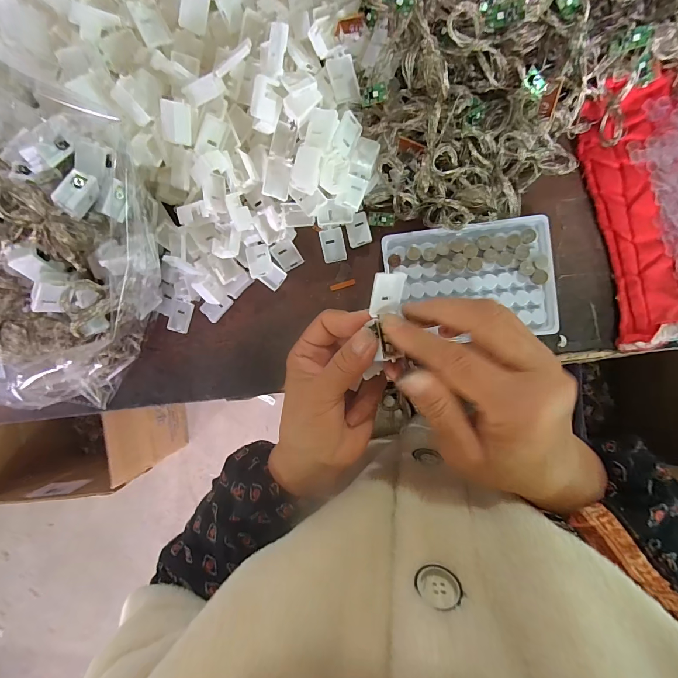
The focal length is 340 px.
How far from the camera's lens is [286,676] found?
0.156 metres

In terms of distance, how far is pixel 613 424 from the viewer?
769 millimetres

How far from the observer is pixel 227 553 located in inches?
9.89

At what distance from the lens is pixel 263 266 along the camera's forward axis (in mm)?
278

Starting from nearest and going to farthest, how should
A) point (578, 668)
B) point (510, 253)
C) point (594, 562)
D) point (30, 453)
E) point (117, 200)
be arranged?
point (578, 668), point (594, 562), point (117, 200), point (510, 253), point (30, 453)

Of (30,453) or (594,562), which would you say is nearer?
(594,562)

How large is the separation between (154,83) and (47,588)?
1748mm

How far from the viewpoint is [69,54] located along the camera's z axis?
23.6 cm

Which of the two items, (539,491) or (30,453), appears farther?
(30,453)

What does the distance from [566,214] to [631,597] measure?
257 millimetres

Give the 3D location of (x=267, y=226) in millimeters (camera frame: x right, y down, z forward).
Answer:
(-59, -93, 280)

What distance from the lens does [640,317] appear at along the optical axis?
0.266 metres

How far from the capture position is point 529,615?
0.155 meters

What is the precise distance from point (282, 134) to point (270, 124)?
0.62 inches

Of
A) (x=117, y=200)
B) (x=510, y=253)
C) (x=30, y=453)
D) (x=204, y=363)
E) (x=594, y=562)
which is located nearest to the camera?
(x=594, y=562)

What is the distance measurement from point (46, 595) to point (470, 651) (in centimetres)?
176.3

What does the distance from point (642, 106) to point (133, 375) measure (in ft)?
1.584

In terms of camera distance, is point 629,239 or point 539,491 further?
point 629,239

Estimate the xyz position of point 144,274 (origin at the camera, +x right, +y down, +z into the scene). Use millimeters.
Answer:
(-152, -50, 265)

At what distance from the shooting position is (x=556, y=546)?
179 mm

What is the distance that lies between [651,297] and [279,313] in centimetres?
30.0

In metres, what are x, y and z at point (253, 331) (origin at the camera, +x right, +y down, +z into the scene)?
(-0.077, -0.007, 0.304)

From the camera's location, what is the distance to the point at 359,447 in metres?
0.241
